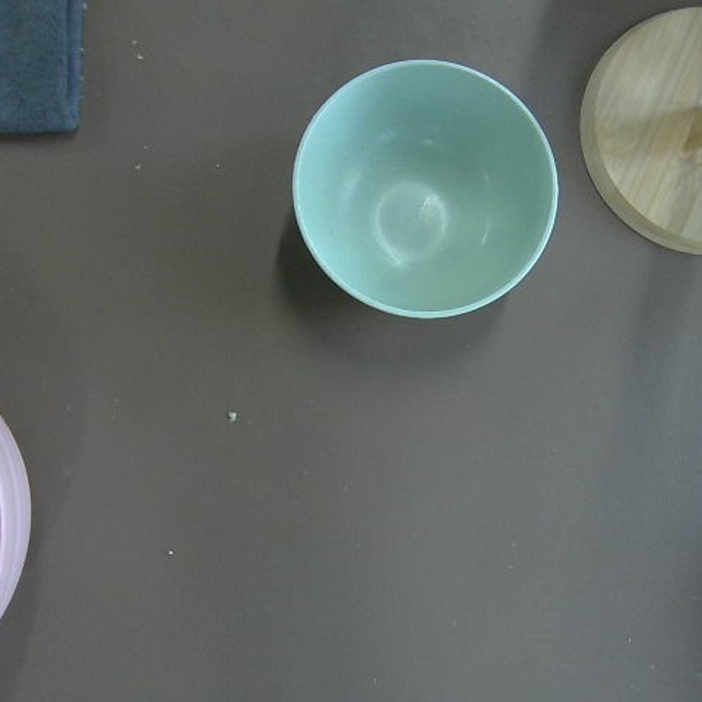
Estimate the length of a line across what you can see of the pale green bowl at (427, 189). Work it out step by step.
Real size ≈ 13.3 cm
Edges: (332, 96), (517, 281)
Apparent size = sqrt((517 - 332)^2 + (281 - 96)^2) = 262 px
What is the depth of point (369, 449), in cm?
38.6
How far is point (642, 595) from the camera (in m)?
0.381
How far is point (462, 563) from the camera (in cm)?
38.0
